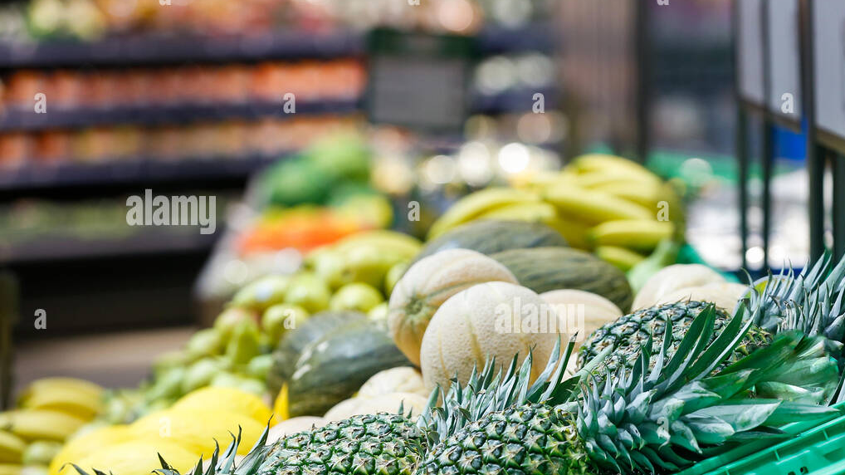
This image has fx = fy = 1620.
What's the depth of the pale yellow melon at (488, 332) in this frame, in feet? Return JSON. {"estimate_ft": 4.6}
